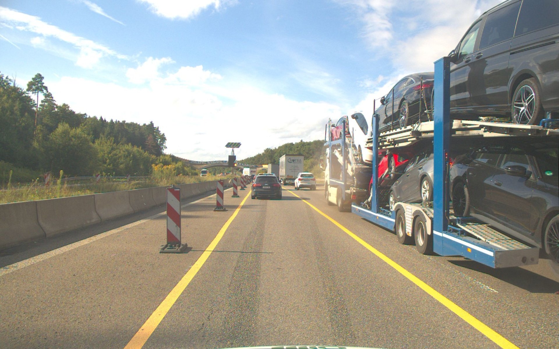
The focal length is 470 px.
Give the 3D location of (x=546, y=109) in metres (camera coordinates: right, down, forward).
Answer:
(3.28, -0.74, 5.87)

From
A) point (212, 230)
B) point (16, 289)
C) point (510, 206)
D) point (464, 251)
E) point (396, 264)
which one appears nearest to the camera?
point (16, 289)

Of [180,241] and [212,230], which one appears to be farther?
[212,230]

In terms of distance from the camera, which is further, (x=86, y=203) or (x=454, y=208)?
(x=86, y=203)

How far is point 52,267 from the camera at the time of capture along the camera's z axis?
742 cm

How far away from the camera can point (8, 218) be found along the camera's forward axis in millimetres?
9646

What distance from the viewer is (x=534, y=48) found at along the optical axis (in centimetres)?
622

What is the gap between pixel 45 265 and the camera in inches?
301

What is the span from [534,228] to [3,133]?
78.9 m

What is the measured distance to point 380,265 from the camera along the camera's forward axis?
8.08 metres

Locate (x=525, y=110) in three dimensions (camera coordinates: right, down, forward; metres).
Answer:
(3.39, -0.81, 6.59)

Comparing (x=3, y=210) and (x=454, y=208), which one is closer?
(x=454, y=208)

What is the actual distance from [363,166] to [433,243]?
7.86 metres

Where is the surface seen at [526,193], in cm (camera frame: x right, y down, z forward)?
(322, 28, 626)

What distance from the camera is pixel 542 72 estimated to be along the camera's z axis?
6.18 meters

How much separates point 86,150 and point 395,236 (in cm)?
5952

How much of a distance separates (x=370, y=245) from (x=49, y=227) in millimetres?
7505

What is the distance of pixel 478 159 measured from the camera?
8.07 metres

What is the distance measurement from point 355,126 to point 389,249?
901cm

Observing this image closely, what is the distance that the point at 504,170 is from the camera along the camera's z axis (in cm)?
711

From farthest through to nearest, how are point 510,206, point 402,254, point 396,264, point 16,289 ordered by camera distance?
1. point 402,254
2. point 396,264
3. point 510,206
4. point 16,289

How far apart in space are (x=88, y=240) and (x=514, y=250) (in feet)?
28.0

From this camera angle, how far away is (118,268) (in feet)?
24.9
